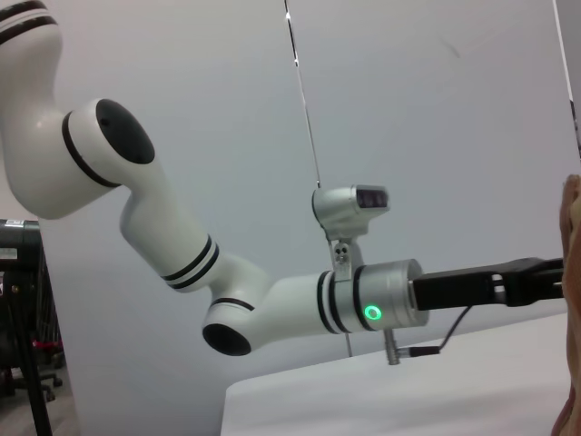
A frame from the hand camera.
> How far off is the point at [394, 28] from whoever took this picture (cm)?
around 83.0 cm
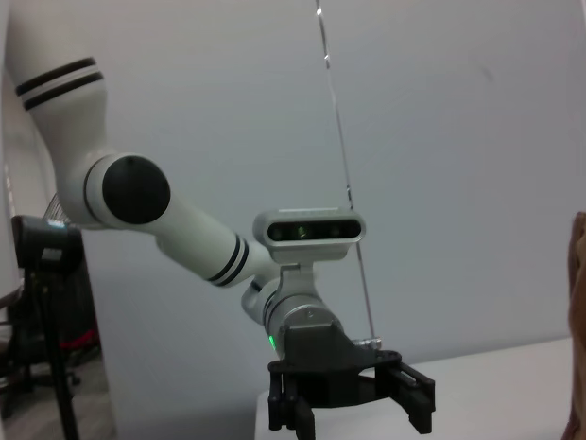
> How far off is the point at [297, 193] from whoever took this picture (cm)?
around 89.1 cm
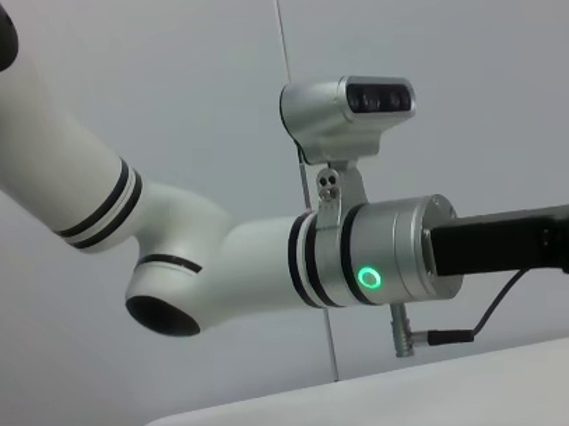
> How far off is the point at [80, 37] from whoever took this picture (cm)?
around 80.5 cm
